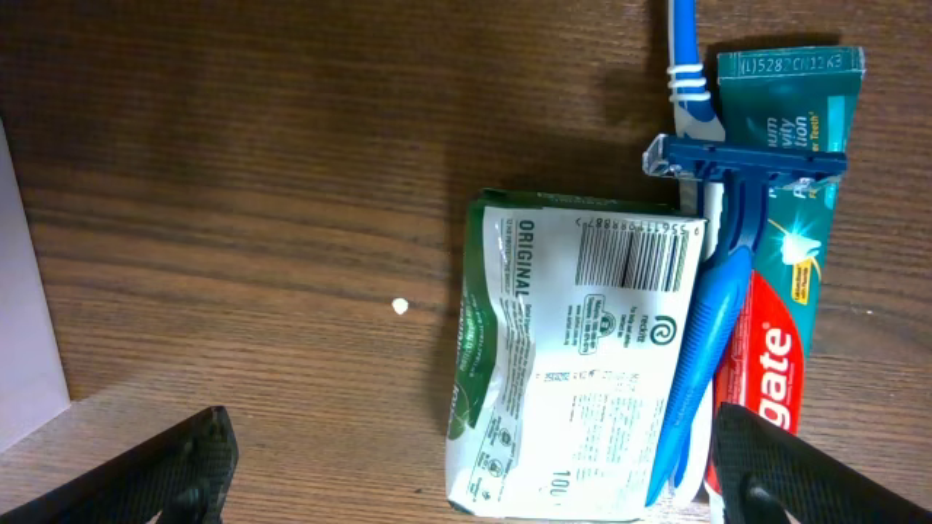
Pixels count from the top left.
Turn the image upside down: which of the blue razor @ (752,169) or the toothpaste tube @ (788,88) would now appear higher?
the blue razor

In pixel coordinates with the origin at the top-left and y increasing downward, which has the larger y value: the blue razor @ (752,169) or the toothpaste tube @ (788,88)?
the blue razor

